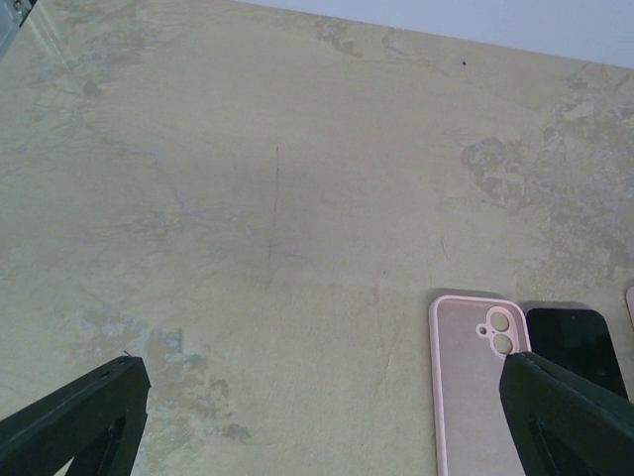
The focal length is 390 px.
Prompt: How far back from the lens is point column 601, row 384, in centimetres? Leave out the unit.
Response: 28.8

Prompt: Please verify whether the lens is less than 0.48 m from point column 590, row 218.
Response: yes

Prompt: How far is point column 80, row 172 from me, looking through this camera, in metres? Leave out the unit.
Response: 0.320

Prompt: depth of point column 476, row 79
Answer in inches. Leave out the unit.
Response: 16.7

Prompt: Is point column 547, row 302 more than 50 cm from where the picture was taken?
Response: no

